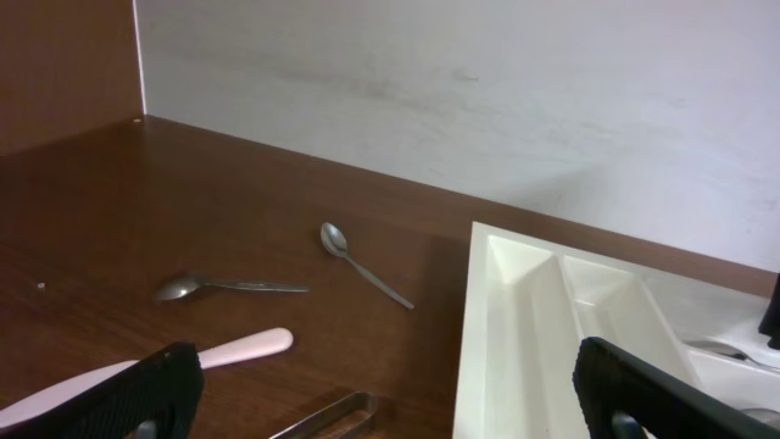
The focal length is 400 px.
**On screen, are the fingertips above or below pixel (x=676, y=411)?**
Above.

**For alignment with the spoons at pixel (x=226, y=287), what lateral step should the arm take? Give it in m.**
Left 0.149 m.

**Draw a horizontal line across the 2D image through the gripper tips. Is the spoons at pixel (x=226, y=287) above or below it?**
Above.

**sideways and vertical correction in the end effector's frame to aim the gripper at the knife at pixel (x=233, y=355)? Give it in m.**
Left 0.115 m; down 0.143 m.

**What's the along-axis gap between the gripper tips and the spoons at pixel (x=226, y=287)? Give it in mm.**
221 mm.

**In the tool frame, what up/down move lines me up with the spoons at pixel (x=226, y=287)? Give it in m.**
Down 0.137 m.

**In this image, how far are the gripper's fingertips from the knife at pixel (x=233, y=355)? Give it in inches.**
9.2 in.

